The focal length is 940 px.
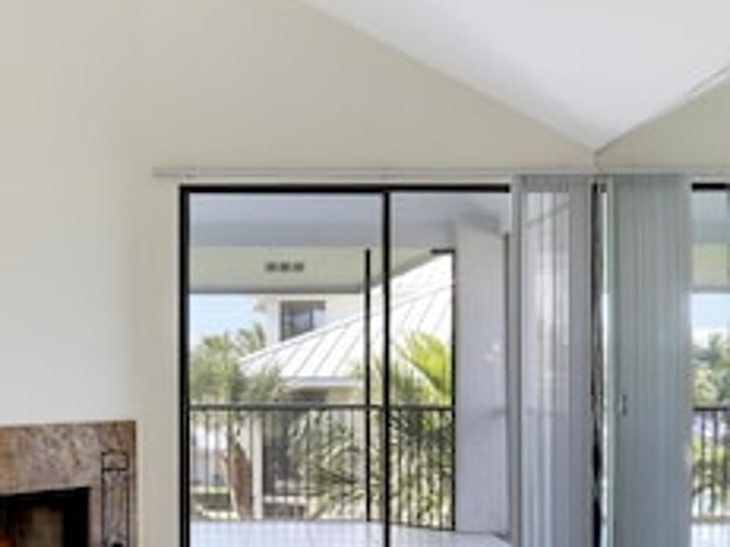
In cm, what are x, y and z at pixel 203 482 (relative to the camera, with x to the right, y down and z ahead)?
(-104, 134, 586)

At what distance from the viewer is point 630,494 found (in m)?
5.33

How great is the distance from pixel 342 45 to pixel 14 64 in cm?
190

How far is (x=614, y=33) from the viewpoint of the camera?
4.32 metres

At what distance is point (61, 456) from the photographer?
4.74 meters

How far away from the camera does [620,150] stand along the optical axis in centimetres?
555

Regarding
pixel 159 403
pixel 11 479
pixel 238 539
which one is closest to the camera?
pixel 11 479

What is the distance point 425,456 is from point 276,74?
3217 mm

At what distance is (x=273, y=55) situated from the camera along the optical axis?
5660mm

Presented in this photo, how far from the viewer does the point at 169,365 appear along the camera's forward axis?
17.7 ft

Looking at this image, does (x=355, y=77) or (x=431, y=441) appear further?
(x=431, y=441)

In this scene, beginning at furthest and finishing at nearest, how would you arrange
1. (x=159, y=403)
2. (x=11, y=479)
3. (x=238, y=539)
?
(x=238, y=539) → (x=159, y=403) → (x=11, y=479)

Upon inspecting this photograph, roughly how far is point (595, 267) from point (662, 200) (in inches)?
26.9

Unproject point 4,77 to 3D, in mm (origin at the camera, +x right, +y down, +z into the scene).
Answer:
(-1825, -977, 4718)

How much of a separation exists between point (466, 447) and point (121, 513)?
3.13 meters

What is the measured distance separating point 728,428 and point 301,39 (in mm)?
3144

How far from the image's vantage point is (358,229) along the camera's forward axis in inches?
259

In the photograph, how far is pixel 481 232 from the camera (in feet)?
24.7

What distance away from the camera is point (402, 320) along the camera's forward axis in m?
7.02

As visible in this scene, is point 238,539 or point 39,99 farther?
point 238,539

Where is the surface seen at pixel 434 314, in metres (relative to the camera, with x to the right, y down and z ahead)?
(0.50, 0.34, 7.38)

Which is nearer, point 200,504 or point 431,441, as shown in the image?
point 200,504

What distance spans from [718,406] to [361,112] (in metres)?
2.55
